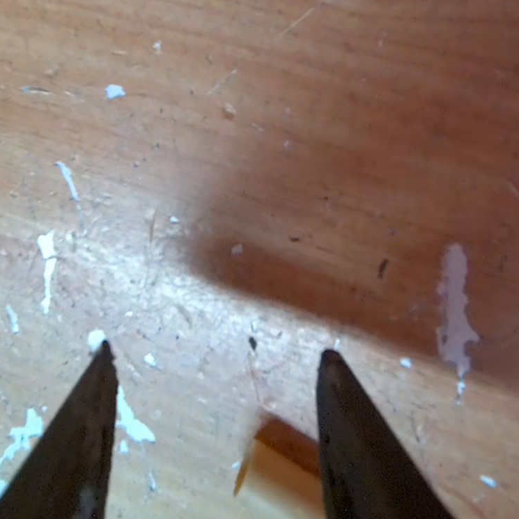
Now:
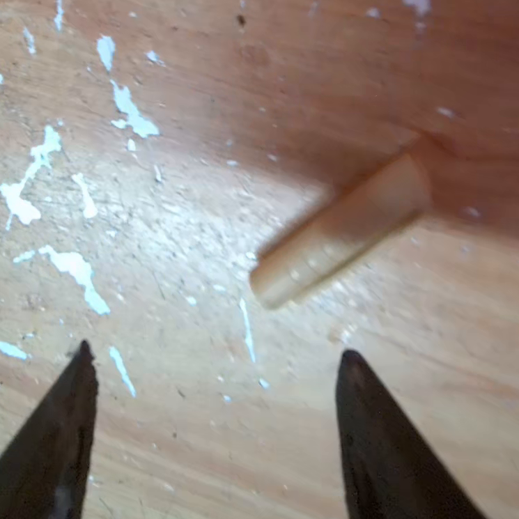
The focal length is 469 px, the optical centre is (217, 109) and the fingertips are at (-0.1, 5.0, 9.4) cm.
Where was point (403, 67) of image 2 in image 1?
[440, 426]
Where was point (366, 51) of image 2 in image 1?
[397, 400]
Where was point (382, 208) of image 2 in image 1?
out of view
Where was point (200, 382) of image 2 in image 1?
out of view
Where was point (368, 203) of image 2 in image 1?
out of view
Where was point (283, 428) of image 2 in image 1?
out of view
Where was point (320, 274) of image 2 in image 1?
out of view
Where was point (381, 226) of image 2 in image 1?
out of view
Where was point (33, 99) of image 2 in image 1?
[15, 378]
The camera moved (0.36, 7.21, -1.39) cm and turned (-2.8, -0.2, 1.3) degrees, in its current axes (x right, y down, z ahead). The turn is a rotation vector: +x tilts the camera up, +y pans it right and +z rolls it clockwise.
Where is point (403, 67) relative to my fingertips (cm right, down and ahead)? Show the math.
In image 1: (440, 426)
Lens distortion: small
Corrected for the turn = (440, 426) rotated by (2.8, 0.2, -1.3) degrees = (442, 389)
Shift in y = 389 - 67 = 322 px
Pixels from centre = 389 - 109 = 280 px
Depth = (focal length · move down - pixels from centre · move ahead) / shift = (469 · 7.21 - 280 · (-1.39)) / 322 = (3381.49 - (-389.2)) / 322 = 3770.69 / 322 = 11.7 cm
Right of the camera = (x - centre x) · depth / focal length = (403 - 217) · 11.7 / 469 = 4.6 cm
Down from the camera = (y - centre y) · depth / focal length = (67 - 109) · 11.7 / 469 = -1.0 cm
From the fingertips = (right, down, depth) - fingertips = (4.6, -1.0, 11.7) - (-0.1, 5.0, 9.4) = (4.7, -6.0, 2.3) cm
Between the fingers? no
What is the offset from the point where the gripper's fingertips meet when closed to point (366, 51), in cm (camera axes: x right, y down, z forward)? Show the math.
In image 1: (397, 400)
Lens distortion: small
Corrected for the turn = (397, 400) rotated by (2.8, 0.2, -1.3) degrees = (400, 366)
Shift in y = 366 - 51 = 315 px
Pixels from centre = 366 - 109 = 257 px
Depth = (focal length · move down - pixels from centre · move ahead) / shift = (469 · 7.21 - 257 · (-1.39)) / 315 = (3381.49 - (-357.23)) / 315 = 3738.72 / 315 = 11.9 cm
Right of the camera = (x - centre x) · depth / focal length = (366 - 217) · 11.9 / 469 = 3.8 cm
Down from the camera = (y - centre y) · depth / focal length = (51 - 109) · 11.9 / 469 = -1.5 cm
From the fingertips = (right, down, depth) - fingertips = (3.8, -1.5, 11.9) - (-0.1, 5.0, 9.4) = (3.9, -6.5, 2.5) cm
Between the fingers? no
